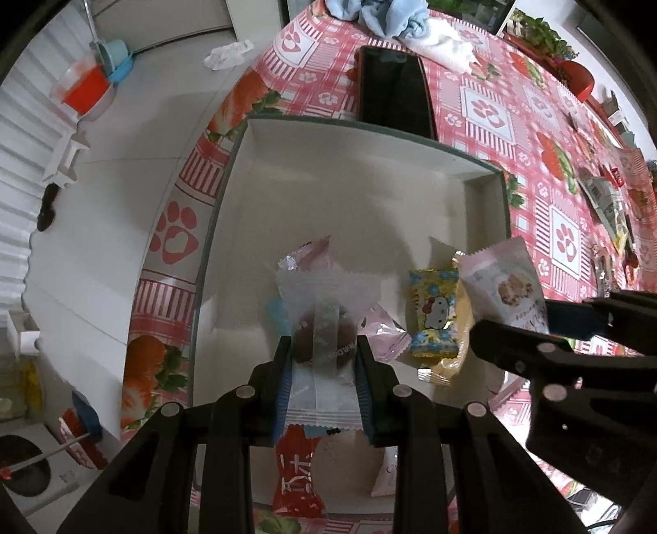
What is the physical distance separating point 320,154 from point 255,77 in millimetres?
107

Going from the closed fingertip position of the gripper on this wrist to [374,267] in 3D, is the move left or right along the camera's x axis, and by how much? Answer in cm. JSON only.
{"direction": "right", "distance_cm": 3.7}

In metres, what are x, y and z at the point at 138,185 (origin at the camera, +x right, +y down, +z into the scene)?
(-0.182, -0.094, 0.188)

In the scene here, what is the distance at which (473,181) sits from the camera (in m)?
0.184

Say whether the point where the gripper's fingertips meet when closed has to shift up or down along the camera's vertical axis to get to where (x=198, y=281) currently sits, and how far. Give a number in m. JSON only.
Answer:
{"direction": "up", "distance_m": 0.033}

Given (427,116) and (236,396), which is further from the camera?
(427,116)

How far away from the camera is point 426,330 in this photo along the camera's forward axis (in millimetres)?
160

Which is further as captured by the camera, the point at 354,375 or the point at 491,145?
the point at 491,145

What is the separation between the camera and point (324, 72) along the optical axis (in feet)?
0.667

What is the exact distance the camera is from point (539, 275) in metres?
0.184

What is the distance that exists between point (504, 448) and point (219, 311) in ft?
0.584

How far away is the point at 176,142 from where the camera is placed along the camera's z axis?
0.193 meters

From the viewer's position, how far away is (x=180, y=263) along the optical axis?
0.552 ft

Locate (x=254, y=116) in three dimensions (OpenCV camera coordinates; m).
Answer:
(-0.051, -0.122, 0.156)

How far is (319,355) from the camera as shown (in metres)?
0.113

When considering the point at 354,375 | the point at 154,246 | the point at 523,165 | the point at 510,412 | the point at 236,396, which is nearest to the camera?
the point at 236,396

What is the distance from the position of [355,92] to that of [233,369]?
0.274m

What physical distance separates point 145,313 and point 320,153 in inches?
7.16

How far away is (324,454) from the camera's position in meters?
0.162

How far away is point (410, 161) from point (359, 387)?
175 millimetres

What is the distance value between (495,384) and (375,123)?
215mm

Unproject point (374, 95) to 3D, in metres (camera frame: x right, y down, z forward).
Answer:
(0.050, -0.178, 0.194)

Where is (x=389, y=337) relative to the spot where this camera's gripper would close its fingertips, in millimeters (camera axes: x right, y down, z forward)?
(46, 5, 37)

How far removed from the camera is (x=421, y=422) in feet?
0.207

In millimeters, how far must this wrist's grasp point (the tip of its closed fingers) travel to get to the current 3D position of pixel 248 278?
78

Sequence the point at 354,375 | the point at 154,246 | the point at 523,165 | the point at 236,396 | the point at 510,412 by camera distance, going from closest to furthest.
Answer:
the point at 236,396
the point at 354,375
the point at 154,246
the point at 510,412
the point at 523,165
